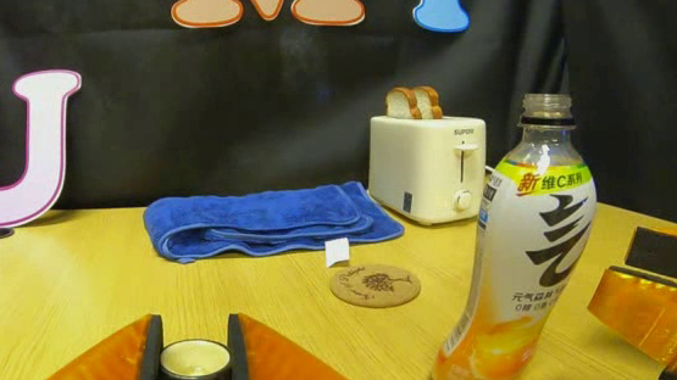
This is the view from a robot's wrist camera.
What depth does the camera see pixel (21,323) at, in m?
0.236

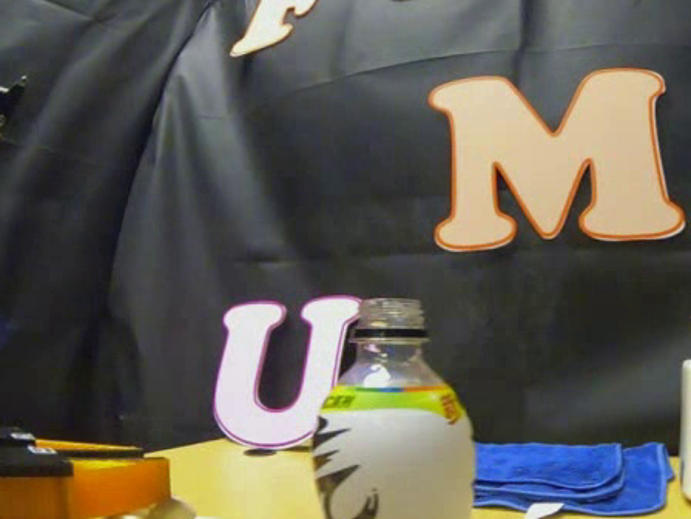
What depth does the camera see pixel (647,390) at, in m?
0.632

